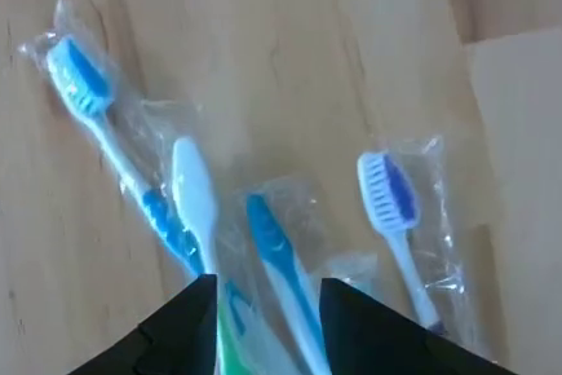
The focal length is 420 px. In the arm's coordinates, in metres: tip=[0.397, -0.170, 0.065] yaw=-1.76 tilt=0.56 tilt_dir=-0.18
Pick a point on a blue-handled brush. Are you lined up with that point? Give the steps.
Blue-handled brush: pixel (283, 294)
Where the gripper would land: (261, 307)
Error right in the image: about 0.007 m
Error up in the image: about 0.004 m
Image right, in the arm's axes = (cos(yaw), sin(yaw)) = (cos(-1.76), sin(-1.76)) = (-0.188, -0.982)
Image up, in the arm's axes = (-sin(yaw), cos(yaw)) = (0.982, -0.188)
Move = error right * image right + error up * image up = 0.007 * (-0.188, -0.982) + 0.004 * (0.982, -0.188) = (0.003, -0.008) m
Target = tip + move = (0.397, -0.170) + (0.003, -0.008) = (0.400, -0.178) m
Length of the move = sqrt(0.003^2 + (-0.008)^2) = 0.009 m
Lined up (within 0.02 m)? 0.009 < 0.02, so yes
